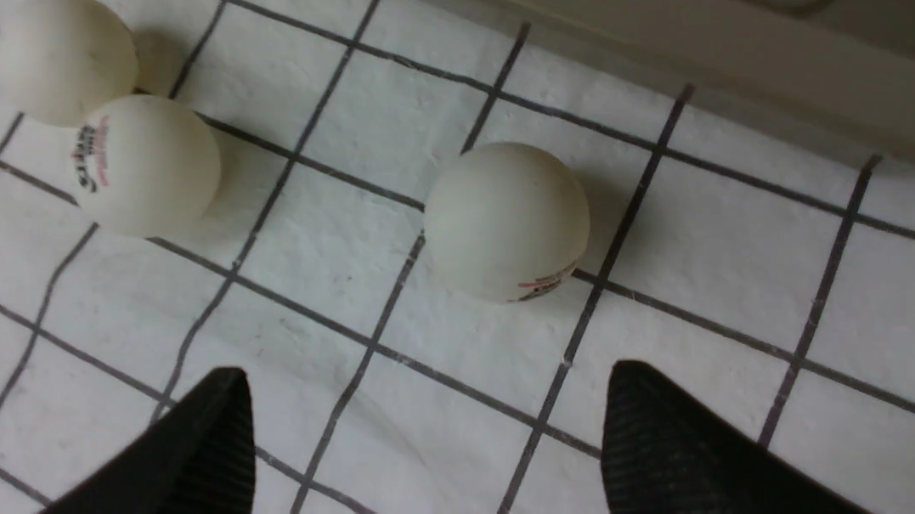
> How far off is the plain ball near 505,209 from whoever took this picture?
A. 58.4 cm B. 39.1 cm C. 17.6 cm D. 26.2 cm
C
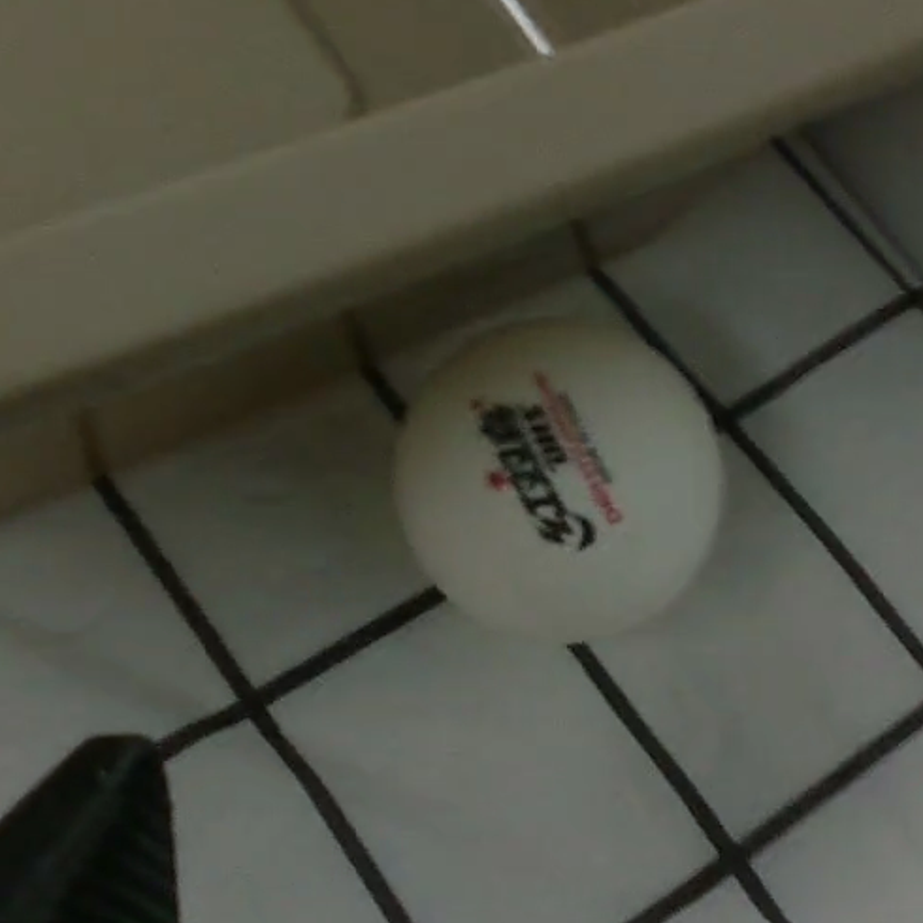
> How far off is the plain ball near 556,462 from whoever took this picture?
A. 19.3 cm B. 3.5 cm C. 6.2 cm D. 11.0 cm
A
